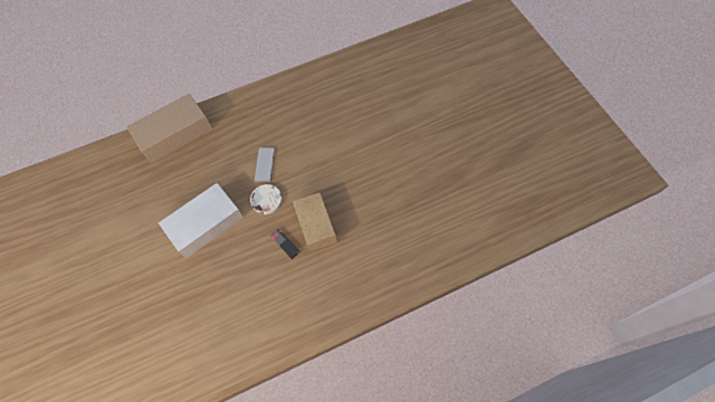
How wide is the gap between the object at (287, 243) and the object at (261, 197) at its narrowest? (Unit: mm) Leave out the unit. 34
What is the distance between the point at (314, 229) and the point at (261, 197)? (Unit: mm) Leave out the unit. 128
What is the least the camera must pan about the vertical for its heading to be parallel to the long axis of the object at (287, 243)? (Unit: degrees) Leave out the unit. 39
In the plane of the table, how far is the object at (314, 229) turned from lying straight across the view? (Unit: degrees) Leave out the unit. 70
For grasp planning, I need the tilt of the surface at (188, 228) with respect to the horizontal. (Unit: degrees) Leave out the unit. 0
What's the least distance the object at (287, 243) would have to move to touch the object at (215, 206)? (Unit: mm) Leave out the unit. 61
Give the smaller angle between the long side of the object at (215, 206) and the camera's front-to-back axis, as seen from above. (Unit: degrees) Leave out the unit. 54
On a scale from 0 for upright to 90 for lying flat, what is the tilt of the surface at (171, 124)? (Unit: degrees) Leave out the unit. 90
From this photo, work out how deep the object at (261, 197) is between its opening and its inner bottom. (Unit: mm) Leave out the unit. 7
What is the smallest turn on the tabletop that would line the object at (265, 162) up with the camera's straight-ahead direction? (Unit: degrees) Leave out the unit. 6
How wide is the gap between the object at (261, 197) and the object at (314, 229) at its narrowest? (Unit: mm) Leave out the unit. 27
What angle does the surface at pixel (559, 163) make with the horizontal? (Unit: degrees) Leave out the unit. 0
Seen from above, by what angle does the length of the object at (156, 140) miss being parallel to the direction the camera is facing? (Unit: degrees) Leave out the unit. 59
